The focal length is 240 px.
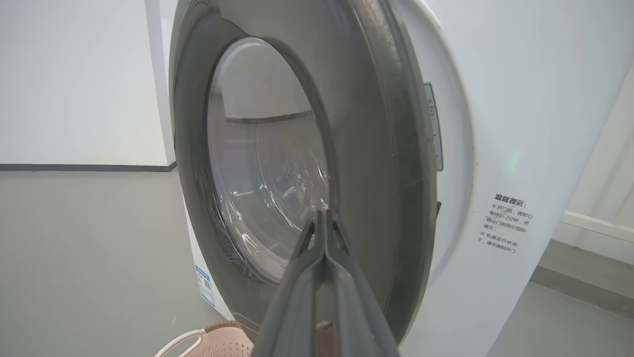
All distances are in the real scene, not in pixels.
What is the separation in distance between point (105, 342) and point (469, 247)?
824 mm

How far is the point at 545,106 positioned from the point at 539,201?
2.73 inches

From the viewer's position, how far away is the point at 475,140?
0.669ft

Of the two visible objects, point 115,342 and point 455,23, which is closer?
point 455,23

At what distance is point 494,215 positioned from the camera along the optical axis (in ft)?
0.668

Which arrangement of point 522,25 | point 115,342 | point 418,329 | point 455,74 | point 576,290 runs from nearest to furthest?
point 522,25
point 455,74
point 418,329
point 115,342
point 576,290

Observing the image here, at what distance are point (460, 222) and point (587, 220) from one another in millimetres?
1049

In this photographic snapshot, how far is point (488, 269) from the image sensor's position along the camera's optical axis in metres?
0.218

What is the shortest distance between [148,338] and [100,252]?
53.8 centimetres

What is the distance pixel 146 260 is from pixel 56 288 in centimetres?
26.0

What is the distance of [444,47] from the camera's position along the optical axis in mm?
198

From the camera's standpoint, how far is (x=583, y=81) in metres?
0.147

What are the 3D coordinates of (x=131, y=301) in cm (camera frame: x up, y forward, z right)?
(-30.7, 71.3, -54.6)

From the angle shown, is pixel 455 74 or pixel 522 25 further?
pixel 455 74

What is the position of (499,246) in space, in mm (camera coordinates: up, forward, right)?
(-42, 207, 159)

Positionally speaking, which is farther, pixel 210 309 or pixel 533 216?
pixel 210 309

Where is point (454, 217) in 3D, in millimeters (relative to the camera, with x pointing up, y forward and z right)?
(-19, 236, 136)

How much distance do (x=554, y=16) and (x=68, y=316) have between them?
1082 millimetres

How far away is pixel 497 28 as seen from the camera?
167 millimetres

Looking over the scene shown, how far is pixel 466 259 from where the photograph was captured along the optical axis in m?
0.232

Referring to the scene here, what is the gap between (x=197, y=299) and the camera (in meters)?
0.731

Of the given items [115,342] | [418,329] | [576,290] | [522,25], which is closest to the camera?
[522,25]

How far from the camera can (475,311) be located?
235 mm
